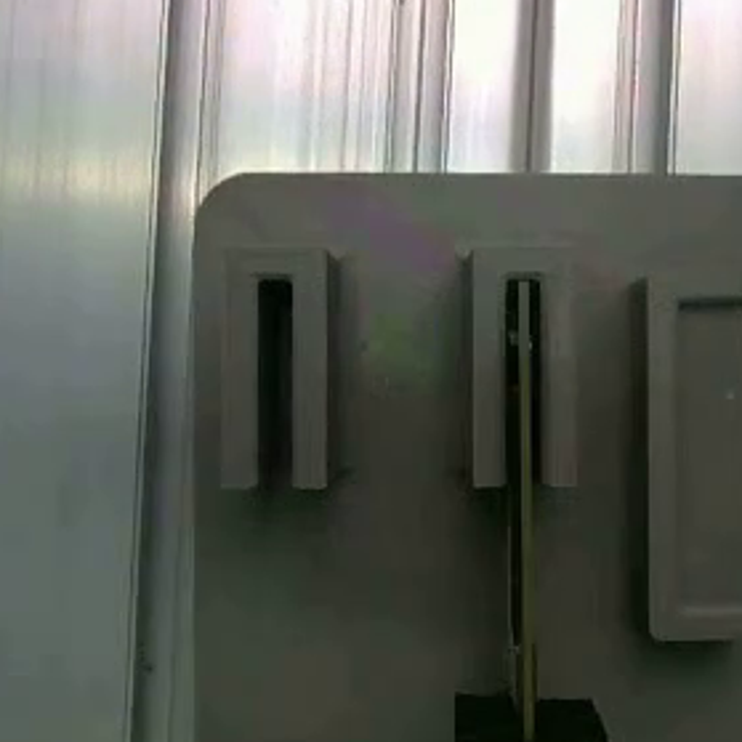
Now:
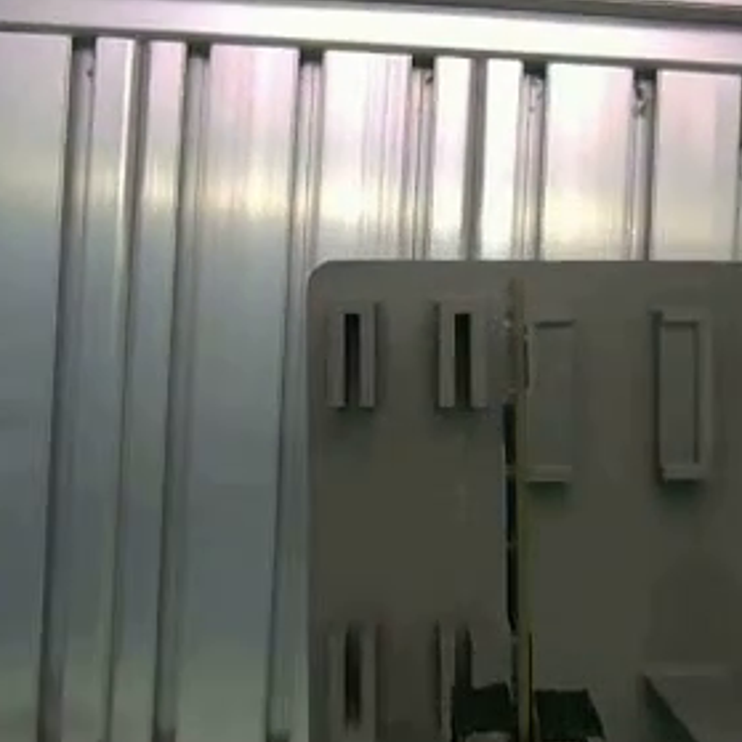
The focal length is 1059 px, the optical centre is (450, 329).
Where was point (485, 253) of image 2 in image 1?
[561, 166]
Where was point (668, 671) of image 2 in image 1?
out of view
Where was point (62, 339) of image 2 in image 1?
out of view
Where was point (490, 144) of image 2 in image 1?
out of view
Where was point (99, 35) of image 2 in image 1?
out of view
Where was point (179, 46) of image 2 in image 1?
out of view
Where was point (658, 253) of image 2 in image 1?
out of view
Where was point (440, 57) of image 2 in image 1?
out of view
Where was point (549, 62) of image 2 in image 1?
out of view
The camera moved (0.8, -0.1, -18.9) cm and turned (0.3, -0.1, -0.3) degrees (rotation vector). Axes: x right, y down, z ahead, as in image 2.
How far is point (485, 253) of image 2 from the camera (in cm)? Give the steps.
Match in image 1: (561, 166)
Lens distortion: small
Corrected for the turn = (561, 166) rotated by (-0.3, 0.1, 0.3) degrees = (564, 172)
Shift in y = 172 - 253 = -81 px
Pixels from centre = 172 - 329 = -157 px
Depth = (focal length * move down - pixels from centre * move ahead) / shift = (1059 * (-0.1) - (-157) * (-18.9)) / (-81) = (-105.9 - 2967.3) / (-81) = -3073.2 / (-81) = 37.9 cm
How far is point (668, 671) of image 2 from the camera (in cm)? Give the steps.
Match in image 1: out of view, so can't triangulate
Estimated depth ~ 36.3 cm
